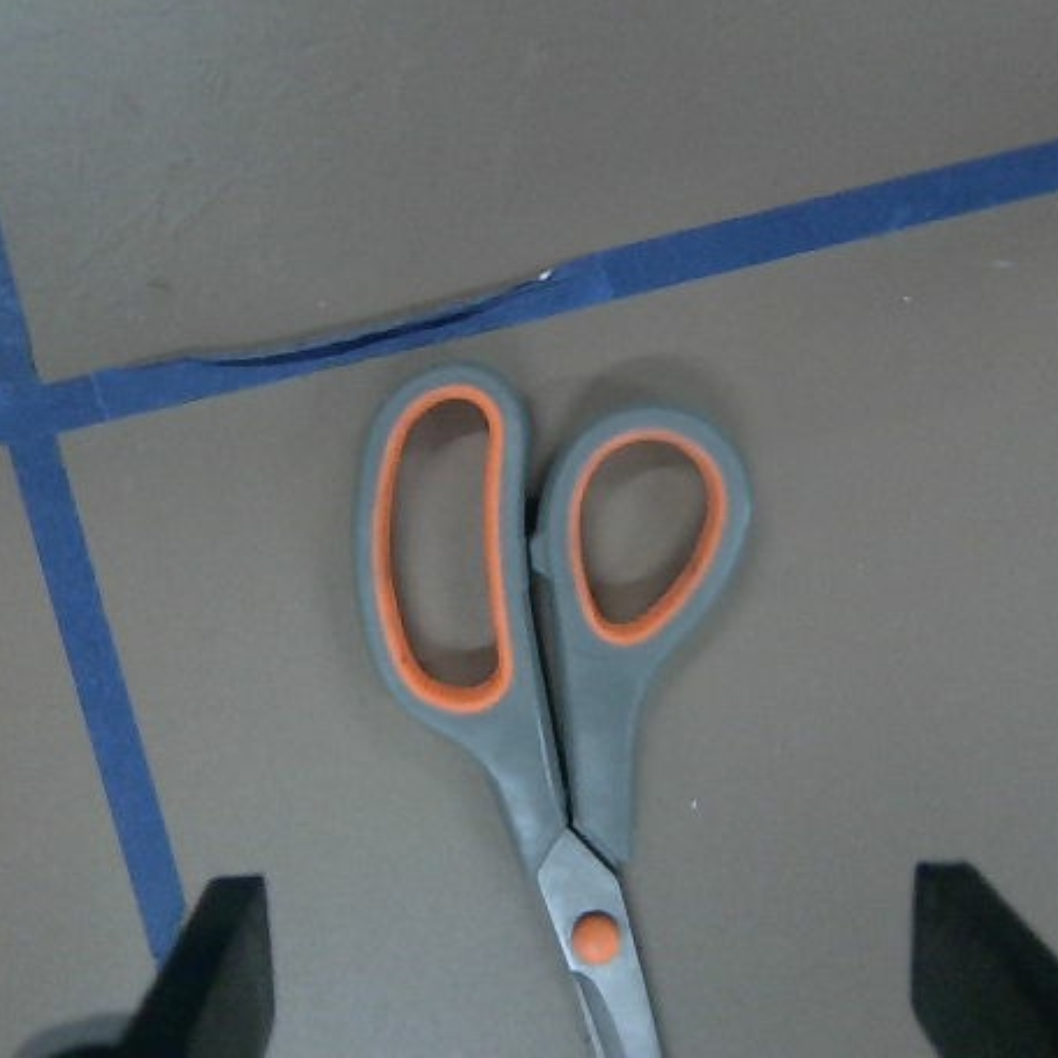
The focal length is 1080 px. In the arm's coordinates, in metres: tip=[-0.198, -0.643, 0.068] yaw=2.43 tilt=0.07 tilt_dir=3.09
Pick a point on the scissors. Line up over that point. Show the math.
Scissors: pixel (599, 699)
Going straight down, the gripper lands at: (551, 776)
Gap right in the picture ≈ 0.009 m
Gap up in the picture ≈ 0.016 m
Picture right, in the arm's axes = (cos(yaw), sin(yaw)) = (cos(2.43), sin(2.43)) = (-0.757, 0.653)
Picture up, in the arm's axes = (-sin(yaw), cos(yaw)) = (-0.653, -0.757)
Move = gap right · picture right + gap up · picture up = 0.009 · (-0.757, 0.653) + 0.016 · (-0.653, -0.757) = (-0.017, -0.006) m
New position = tip + move = (-0.198, -0.643) + (-0.017, -0.006) = (-0.215, -0.649) m
Distance to move = √((-0.017)² + (-0.006)²) = 0.018 m
Already lined up (within 0.02 m)? 0.018 < 0.02, so yes
